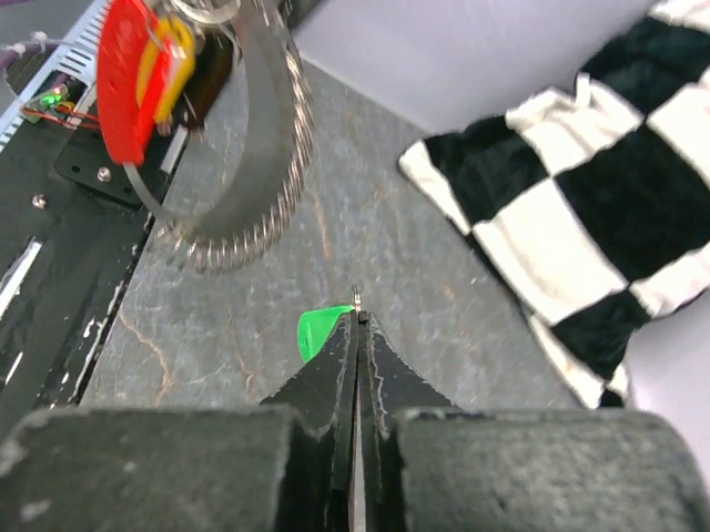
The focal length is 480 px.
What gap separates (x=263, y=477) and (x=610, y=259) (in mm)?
610

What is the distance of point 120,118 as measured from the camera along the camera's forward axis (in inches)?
7.96

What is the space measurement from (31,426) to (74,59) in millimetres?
507

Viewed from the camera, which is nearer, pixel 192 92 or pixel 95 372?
pixel 192 92

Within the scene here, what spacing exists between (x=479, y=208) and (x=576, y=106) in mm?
171

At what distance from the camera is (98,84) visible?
19.4cm

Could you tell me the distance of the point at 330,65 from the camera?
72.6 centimetres

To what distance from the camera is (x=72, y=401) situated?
31.8 cm

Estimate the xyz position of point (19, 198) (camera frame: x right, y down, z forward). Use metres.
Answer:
(-0.245, -0.049, 0.353)

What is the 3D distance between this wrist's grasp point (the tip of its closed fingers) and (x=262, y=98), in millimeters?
93

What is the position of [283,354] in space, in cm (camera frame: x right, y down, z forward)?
(-6.2, 7.7, 41.9)

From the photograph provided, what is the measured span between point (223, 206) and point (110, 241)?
0.675 ft

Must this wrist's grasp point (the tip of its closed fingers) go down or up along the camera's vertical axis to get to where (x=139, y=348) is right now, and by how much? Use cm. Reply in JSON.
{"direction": "down", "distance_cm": 4.4}

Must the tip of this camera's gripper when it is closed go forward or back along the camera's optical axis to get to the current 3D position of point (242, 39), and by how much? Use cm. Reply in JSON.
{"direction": "forward", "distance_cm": 2.0}

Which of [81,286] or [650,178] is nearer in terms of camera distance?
[81,286]

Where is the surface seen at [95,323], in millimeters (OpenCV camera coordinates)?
(-186, 41, 347)

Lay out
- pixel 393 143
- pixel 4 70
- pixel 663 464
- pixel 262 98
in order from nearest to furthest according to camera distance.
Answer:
1. pixel 663 464
2. pixel 262 98
3. pixel 4 70
4. pixel 393 143

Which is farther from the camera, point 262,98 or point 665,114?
point 665,114

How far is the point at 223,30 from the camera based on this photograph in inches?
6.78

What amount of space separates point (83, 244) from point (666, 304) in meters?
0.63

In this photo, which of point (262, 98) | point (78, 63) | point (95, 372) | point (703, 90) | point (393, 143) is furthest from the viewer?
point (393, 143)

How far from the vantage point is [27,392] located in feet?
1.00

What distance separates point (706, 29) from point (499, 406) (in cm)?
48.1

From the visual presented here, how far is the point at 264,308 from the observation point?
0.43 m

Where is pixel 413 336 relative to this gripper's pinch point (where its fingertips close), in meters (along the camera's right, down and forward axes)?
(0.062, 0.058, 0.364)

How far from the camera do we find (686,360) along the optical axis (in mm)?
692

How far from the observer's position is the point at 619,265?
557mm
